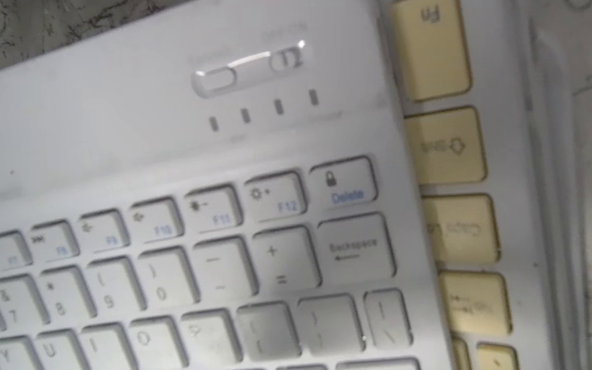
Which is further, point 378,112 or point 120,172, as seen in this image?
point 120,172

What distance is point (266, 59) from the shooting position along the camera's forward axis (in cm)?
8.7

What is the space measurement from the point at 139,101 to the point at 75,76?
0.02m

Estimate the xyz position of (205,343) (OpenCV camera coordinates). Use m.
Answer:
(-0.021, 0.038, 0.115)

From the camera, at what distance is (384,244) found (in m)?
0.09

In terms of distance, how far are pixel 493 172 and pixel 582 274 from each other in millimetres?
37

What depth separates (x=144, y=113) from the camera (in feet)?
0.34

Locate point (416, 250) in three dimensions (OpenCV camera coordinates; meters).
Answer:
(0.025, 0.013, 0.084)

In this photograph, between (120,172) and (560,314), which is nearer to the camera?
(560,314)

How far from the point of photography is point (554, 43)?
0.256 ft

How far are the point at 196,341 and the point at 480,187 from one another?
8.1cm

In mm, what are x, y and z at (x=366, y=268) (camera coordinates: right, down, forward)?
(16, 17, 90)

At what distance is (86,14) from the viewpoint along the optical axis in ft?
0.61

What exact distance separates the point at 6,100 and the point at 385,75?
94mm

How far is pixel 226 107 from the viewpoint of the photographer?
0.307 ft

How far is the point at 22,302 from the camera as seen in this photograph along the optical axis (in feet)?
0.46

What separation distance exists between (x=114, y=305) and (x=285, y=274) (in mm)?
53

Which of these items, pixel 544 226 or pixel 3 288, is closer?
pixel 544 226

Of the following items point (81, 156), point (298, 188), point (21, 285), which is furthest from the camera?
point (21, 285)

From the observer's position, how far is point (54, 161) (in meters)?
0.12

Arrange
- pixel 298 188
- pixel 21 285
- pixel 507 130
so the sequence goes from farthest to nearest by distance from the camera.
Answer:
1. pixel 21 285
2. pixel 298 188
3. pixel 507 130

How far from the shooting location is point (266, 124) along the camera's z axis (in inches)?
3.57

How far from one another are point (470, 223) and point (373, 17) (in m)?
0.04
